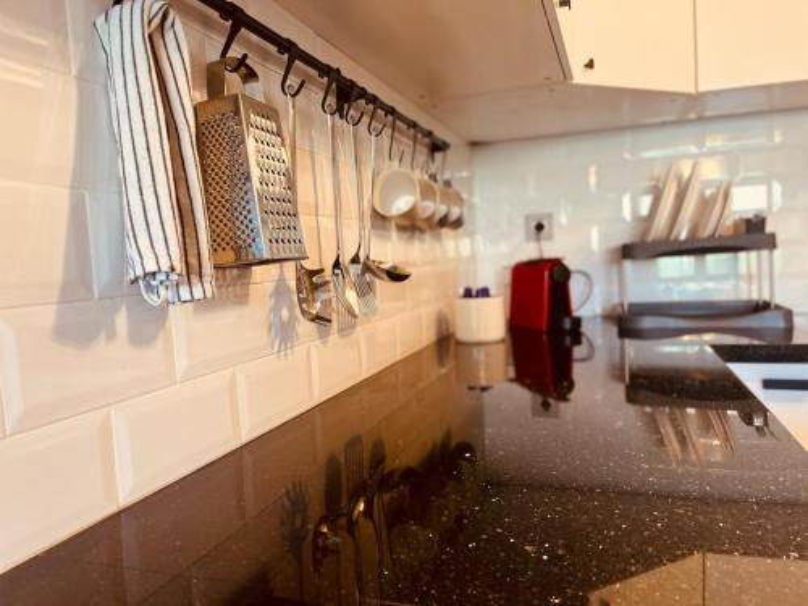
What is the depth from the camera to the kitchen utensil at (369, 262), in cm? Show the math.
Opposite edges: (371, 129), (407, 280)
Actual size across the line of sight ≈ 25.8 cm
Size in the image = sqrt((407 - 371)^2 + (280 - 129)^2) = 155 px
Focal length ≈ 610 px
Depth = focal length * actual size / size in the image = 610 * 25.8 / 155 = 101.5 cm
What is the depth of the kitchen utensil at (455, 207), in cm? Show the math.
Opposite edges: (456, 187), (453, 229)
Actual size across the line of sight ≈ 10.0 cm
Size in the image = sqrt((456 - 453)^2 + (229 - 187)^2) = 42 px
Depth = focal length * actual size / size in the image = 610 * 10.0 / 42 = 145.2 cm
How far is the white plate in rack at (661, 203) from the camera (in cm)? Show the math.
Opposite edges: (673, 166), (652, 240)
Actual size across the line of sight ≈ 20.6 cm
Size in the image = sqrt((673 - 652)^2 + (240 - 166)^2) = 77 px
Depth = focal length * actual size / size in the image = 610 * 20.6 / 77 = 163.2 cm
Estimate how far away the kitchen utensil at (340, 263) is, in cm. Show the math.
Opposite edges: (328, 115), (352, 318)
Actual size across the line of sight ≈ 30.8 cm
Size in the image = sqrt((352 - 328)^2 + (318 - 115)^2) = 204 px
Depth = focal length * actual size / size in the image = 610 * 30.8 / 204 = 92.1 cm
